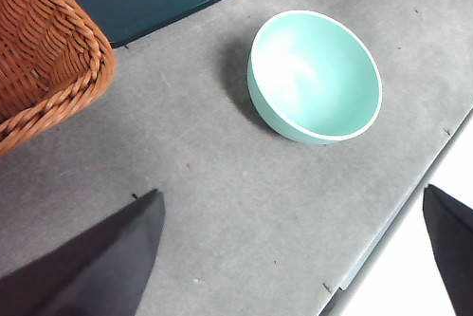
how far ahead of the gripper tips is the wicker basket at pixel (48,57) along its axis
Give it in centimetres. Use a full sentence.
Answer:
Along the tool axis, the wicker basket at pixel (48,57) sits beyond the tool tip by 18.0 centimetres.
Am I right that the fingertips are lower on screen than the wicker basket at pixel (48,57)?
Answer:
Yes.
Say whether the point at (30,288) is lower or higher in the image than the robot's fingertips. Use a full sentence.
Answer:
The point at (30,288) is lower in the image.
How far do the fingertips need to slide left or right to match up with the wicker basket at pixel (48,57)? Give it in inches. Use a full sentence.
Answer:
Measured sideways from the fingers, the position of the wicker basket at pixel (48,57) is 6.6 inches left.
